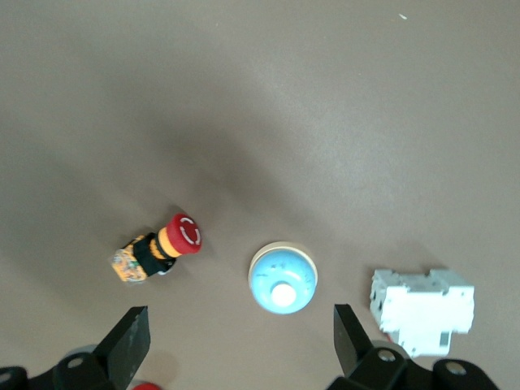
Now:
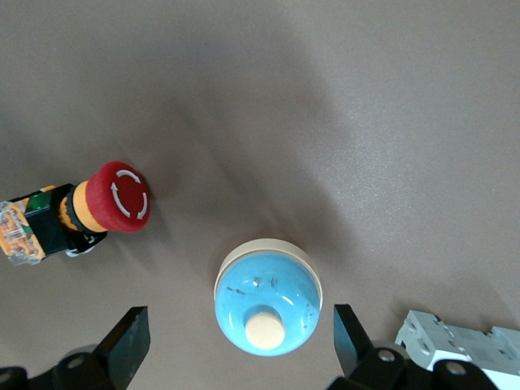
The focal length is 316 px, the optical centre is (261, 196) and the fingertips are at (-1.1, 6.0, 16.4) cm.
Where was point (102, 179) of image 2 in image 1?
[174, 225]
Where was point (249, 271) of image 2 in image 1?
[268, 263]
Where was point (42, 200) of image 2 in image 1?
[141, 244]
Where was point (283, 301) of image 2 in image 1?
[291, 275]
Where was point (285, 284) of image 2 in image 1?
[290, 265]
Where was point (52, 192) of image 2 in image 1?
[145, 238]
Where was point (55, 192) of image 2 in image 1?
[147, 238]
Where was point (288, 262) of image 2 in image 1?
[291, 253]
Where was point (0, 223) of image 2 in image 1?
[118, 263]
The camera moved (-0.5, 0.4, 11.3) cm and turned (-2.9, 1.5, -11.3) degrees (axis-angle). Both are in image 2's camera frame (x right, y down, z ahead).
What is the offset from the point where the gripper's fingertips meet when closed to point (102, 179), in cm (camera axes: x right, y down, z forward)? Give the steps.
Match in image 1: (174, 225)
Lens distortion: small
Corrected for the turn = (174, 225) rotated by (2.9, -1.5, 11.3) degrees = (163, 191)
Disparity in x = 163 - 102 = 61 px
Pixels from centre = 163 - 261 = -98 px
Depth = (focal length × move right - pixels from centre × move ahead) / disparity = (316 × (-0.5) - (-98) × 11.3) / 61 = (-158 - (-1107.4)) / 61 = 949.4 / 61 = 15.6 cm
Right of the camera = (x - centre x) × depth / focal length = (102 - 261) × 15.6 / 316 = -7.8 cm
Down from the camera = (y - centre y) × depth / focal length = (179 - 196) × 15.6 / 316 = -0.8 cm
From the fingertips = (right, down, depth) - fingertips = (-7.8, -0.8, 15.6) - (-1.1, 6.0, 16.4) = (-6.7, -6.8, -0.8) cm
Between the fingers? no
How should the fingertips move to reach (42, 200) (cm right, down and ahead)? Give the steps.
Match in image 1: (141, 244)
Lens distortion: small
Corrected for the turn = (141, 244) rotated by (2.9, -1.5, 11.3) degrees = (126, 203)
Disparity in x = 126 - 42 = 84 px
Pixels from centre = 126 - 261 = -135 px
Depth = (focal length × move right - pixels from centre × move ahead) / disparity = (316 × (-0.5) - (-135) × 11.3) / 84 = (-158 - (-1525.5)) / 84 = 1367.5 / 84 = 16.3 cm
Right of the camera ≈ -11.5 cm
Down from the camera ≈ 0.2 cm
From the fingertips = (right, down, depth) - fingertips = (-11.5, 0.2, 16.3) - (-1.1, 6.0, 16.4) = (-10.4, -5.8, -0.1) cm
Between the fingers? no
